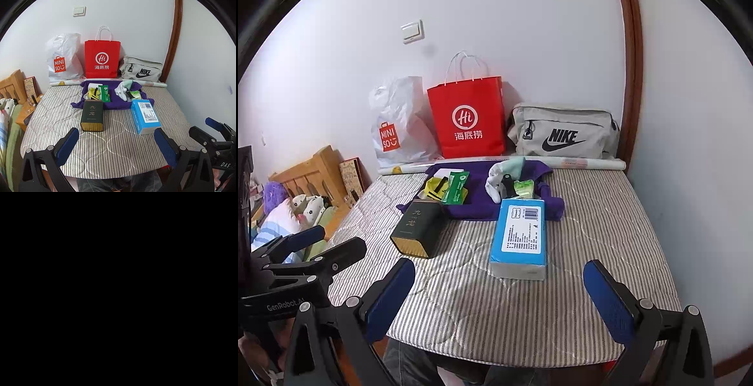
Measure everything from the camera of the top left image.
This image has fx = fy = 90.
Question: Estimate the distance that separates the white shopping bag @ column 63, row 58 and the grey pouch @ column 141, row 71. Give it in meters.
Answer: Looks like 0.528 meters.

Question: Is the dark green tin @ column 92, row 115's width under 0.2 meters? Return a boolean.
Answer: true

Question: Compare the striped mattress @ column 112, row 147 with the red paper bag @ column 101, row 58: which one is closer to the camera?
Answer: The striped mattress, it seems.

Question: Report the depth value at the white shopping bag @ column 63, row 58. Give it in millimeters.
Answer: That's 429 millimeters.

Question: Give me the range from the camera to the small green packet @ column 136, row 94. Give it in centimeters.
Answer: Estimated at 48.7 centimeters.

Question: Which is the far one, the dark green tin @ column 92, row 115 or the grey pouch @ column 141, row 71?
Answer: It would be the grey pouch.

